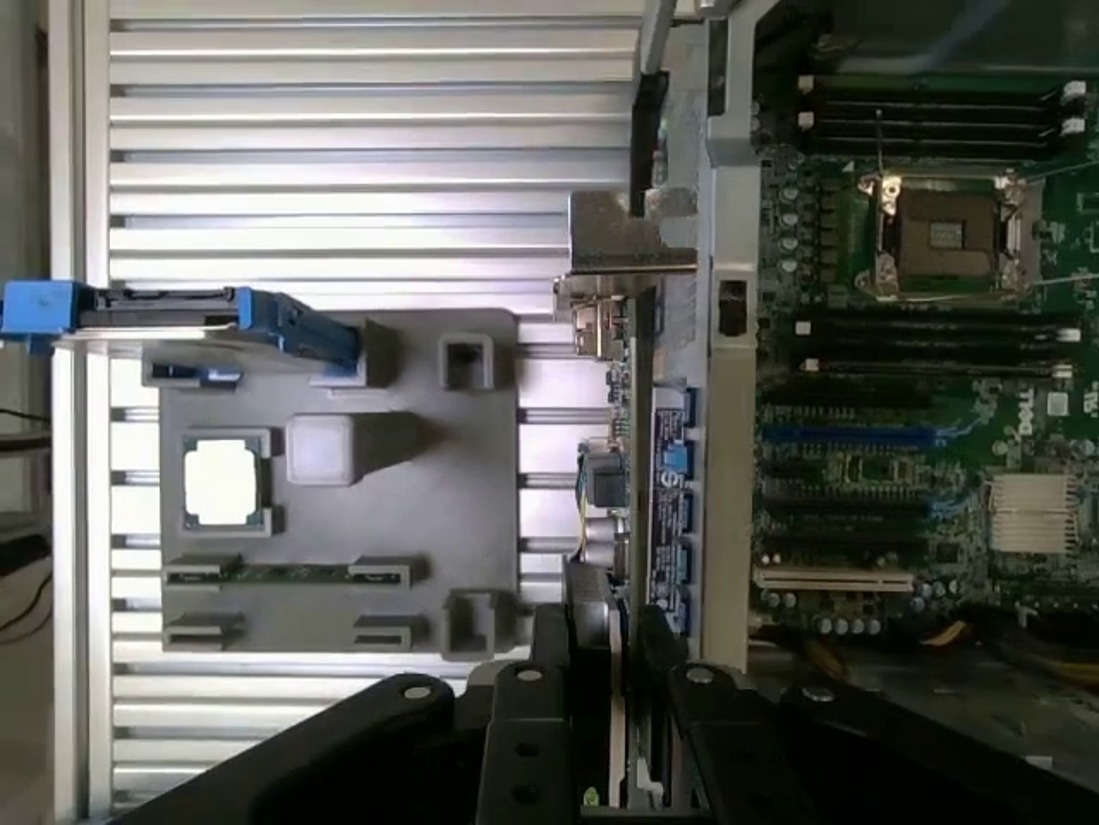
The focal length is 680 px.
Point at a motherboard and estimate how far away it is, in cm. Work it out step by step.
Location: (929, 396)
Opposite edges: (925, 79), (925, 633)
Size in the image = 633 − 79 = 554 px
Physical size ≈ 31.3 cm
Depth = focal length × physical size / size in the image = 680 × 31.3 / 554 = 38.4 cm
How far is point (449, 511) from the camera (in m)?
0.409
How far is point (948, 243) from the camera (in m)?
0.381
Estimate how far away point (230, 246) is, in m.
0.418
